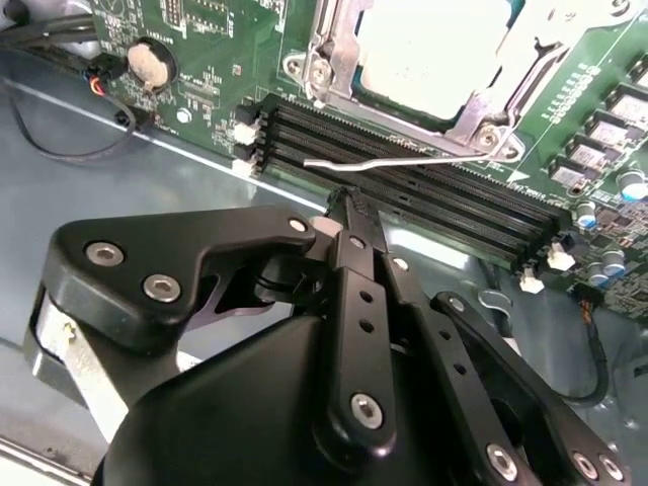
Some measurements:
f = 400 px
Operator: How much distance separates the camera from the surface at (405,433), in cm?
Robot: approx. 7.3cm
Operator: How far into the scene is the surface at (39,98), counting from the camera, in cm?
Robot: approx. 21.3cm
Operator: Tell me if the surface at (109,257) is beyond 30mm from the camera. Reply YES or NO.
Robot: YES
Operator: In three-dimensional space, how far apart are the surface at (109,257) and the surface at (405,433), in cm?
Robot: approx. 6.3cm
